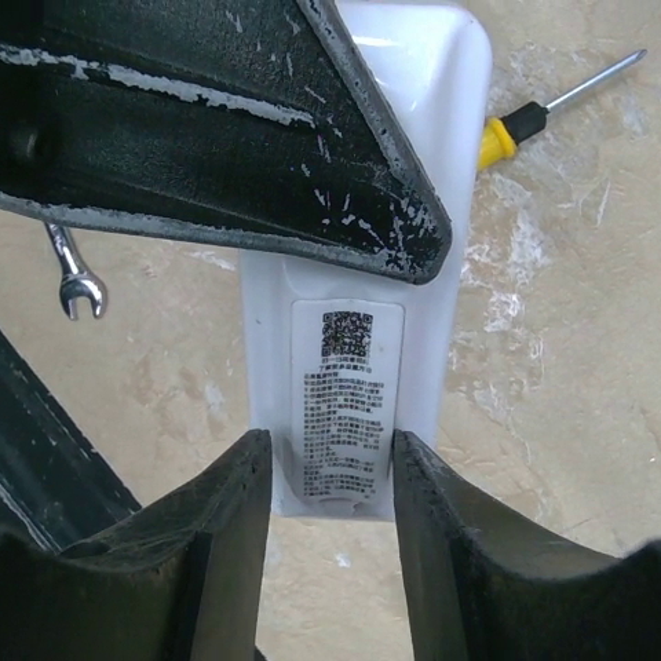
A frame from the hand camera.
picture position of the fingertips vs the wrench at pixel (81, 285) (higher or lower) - lower
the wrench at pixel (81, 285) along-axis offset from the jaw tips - 14.9 cm
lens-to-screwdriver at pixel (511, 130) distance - 25.7 cm
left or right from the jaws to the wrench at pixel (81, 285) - left
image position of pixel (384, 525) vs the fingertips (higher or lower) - lower
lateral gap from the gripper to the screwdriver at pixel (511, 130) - right by 7.7 cm
